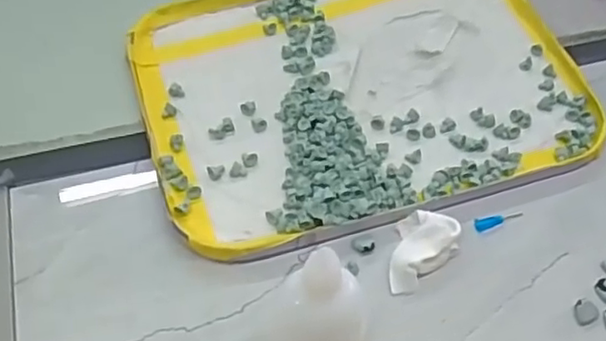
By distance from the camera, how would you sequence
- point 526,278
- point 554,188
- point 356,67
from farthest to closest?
point 356,67, point 554,188, point 526,278

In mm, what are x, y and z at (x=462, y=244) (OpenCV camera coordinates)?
(87, 40, 351)

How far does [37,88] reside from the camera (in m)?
0.538

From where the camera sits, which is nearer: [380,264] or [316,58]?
[380,264]

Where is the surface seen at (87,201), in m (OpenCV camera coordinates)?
(-0.118, 0.017, 0.371)

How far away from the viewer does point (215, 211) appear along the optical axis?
36.3 cm

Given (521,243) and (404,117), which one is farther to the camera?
(404,117)

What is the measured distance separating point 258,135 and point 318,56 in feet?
0.256

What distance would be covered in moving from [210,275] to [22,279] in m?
0.094

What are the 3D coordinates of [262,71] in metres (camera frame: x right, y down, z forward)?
(-0.026, -0.064, 0.428)

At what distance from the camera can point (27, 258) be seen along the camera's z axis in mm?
351

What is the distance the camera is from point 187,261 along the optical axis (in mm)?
347

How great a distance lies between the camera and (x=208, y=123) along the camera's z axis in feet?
1.317

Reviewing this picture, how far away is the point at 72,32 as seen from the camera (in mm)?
578

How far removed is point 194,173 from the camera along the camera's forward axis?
0.379 meters

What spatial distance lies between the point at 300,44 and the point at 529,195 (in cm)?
18.1

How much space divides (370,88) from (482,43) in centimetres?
9.0

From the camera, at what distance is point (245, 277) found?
0.342m

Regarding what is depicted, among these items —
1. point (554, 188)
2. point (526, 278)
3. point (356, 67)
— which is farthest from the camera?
point (356, 67)

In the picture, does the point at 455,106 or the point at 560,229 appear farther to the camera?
the point at 455,106

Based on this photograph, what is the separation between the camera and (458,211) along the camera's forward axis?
1.183 ft
